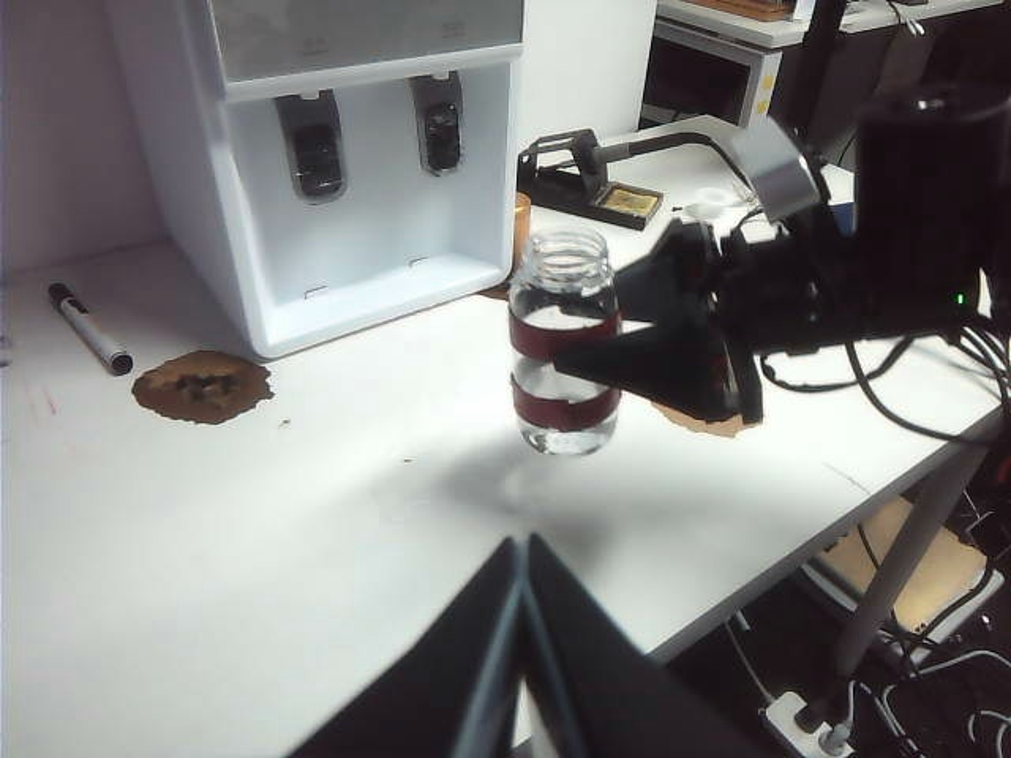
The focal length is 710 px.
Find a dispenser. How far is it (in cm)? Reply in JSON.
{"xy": [332, 149], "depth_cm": 51.8}
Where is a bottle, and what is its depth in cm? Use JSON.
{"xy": [563, 303], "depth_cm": 36.4}
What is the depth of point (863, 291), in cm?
33.9
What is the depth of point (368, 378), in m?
0.577
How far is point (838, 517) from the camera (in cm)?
48.9
